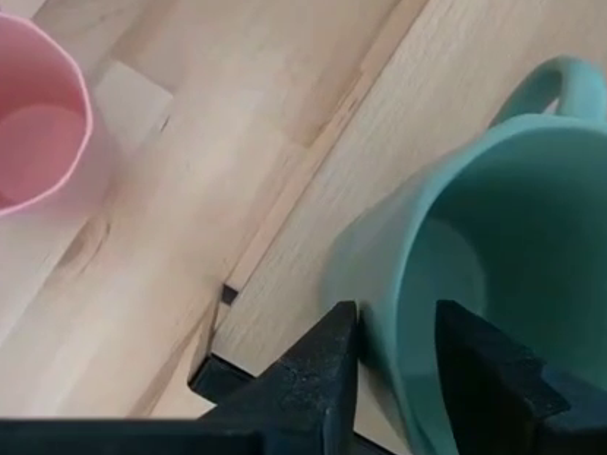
Measured along the approach axis, the fingertips are short of the dark green mug @ (x=565, y=293) by 1.2 inches.
The dark green mug @ (x=565, y=293) is positioned to the gripper's right.
